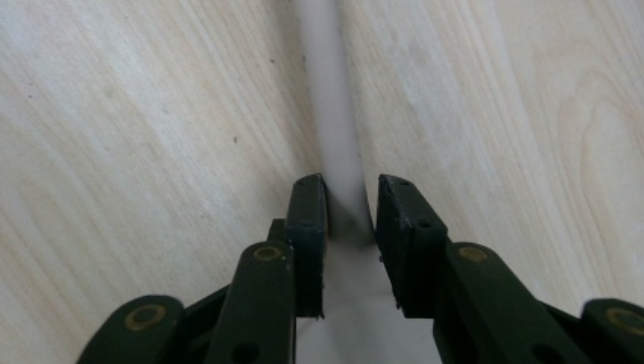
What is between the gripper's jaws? A pale, smooth, rod-like object is between the jaws.
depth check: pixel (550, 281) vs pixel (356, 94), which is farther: Pixel (550, 281)
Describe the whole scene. A black two-jawed gripper reaches in from the bottom of the view over a light wood-grain surface. A long, pale, smooth object runs from the top edge down between the jaws.
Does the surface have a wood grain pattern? Yes, the pale surface shows a wood grain pattern.
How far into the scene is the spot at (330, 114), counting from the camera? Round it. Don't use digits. Four inches
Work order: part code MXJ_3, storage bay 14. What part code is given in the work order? MXJ_3
